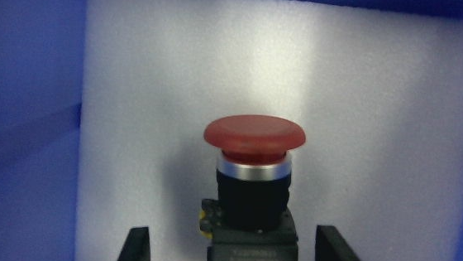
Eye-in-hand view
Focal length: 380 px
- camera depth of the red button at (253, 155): 14.0 centimeters.
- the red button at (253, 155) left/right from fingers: 0.7 centimeters right.
